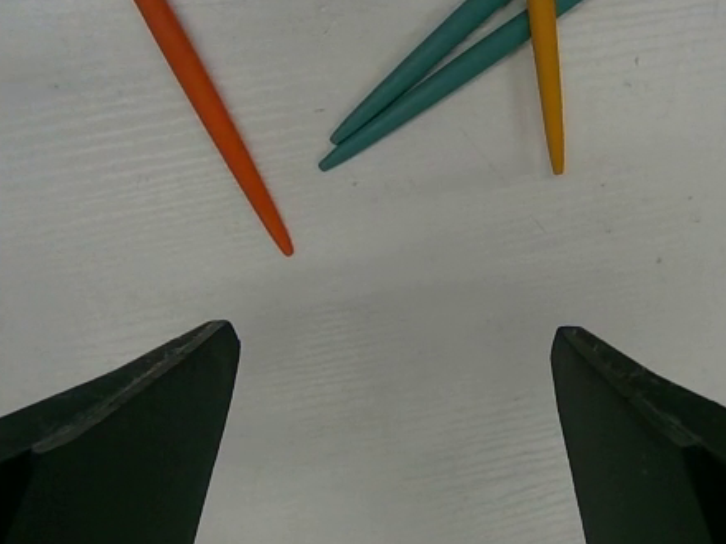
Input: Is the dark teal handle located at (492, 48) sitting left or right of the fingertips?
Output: Right
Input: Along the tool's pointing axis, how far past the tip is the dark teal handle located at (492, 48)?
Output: About 4.0 in
